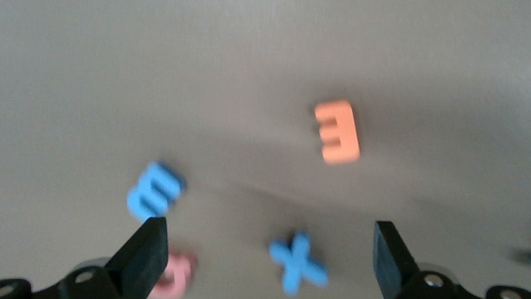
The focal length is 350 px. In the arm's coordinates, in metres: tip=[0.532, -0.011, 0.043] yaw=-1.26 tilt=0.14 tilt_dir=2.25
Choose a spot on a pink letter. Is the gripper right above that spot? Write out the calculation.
Pink letter: pixel (174, 274)
Where the gripper would land: (286, 194)
Gap right in the image ≈ -0.074 m
Gap up in the image ≈ -0.055 m
Image right, in the arm's axes = (cos(yaw), sin(yaw)) = (cos(-1.26), sin(-1.26)) = (0.306, -0.952)
Image up, in the arm's axes = (-sin(yaw), cos(yaw)) = (0.952, 0.306)
Move = gap right × image right + gap up × image up = -0.074 × (0.306, -0.952) + (-0.055) × (0.952, 0.306) = (-0.075, 0.054) m
Target = tip + move = (0.532, -0.011) + (-0.075, 0.054) = (0.457, 0.043) m
Length of the move = √((-0.075)² + 0.054²) = 0.092 m
Lined up (within 0.02 m)? 0.092 ≥ 0.02, so no
